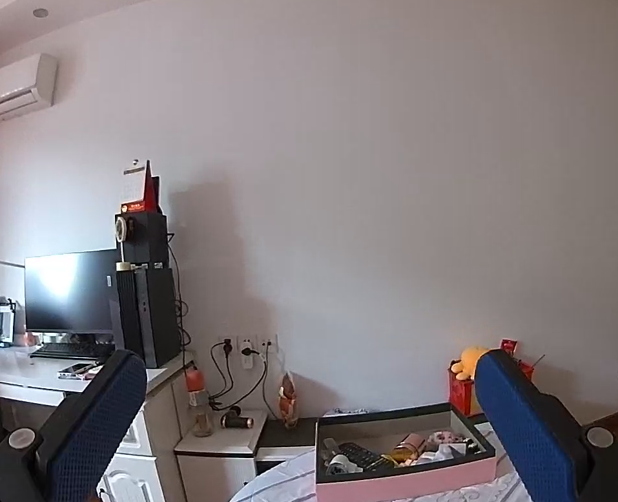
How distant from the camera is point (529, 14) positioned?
1.704m

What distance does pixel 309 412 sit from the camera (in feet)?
5.375

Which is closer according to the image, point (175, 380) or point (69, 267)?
point (175, 380)

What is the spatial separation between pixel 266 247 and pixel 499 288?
3.458 ft

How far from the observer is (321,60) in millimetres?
1729

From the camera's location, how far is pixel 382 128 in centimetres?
170.0

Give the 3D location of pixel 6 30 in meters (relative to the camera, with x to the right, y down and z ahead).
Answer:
(-1.864, -1.334, 1.627)

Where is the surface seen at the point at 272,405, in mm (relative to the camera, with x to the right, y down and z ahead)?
(-156, 670, 1634)

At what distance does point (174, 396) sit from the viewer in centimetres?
136.1

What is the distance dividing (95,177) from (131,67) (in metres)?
0.606

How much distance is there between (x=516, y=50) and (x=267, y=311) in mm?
1824

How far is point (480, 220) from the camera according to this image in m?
1.662

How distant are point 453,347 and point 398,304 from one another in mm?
326

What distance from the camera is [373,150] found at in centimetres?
169.5

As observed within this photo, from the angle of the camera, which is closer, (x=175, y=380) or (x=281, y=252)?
(x=175, y=380)

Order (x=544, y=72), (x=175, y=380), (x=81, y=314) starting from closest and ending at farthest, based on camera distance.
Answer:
1. (x=175, y=380)
2. (x=81, y=314)
3. (x=544, y=72)

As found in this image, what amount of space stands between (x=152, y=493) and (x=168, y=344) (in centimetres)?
59.5

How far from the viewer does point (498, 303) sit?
1638 millimetres

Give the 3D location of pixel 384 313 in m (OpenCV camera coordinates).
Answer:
(0.319, 0.263, 1.652)

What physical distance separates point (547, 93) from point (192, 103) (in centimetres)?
180.7

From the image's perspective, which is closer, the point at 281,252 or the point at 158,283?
the point at 158,283

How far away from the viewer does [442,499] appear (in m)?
0.484

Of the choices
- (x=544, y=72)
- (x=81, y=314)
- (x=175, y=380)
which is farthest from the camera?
(x=544, y=72)
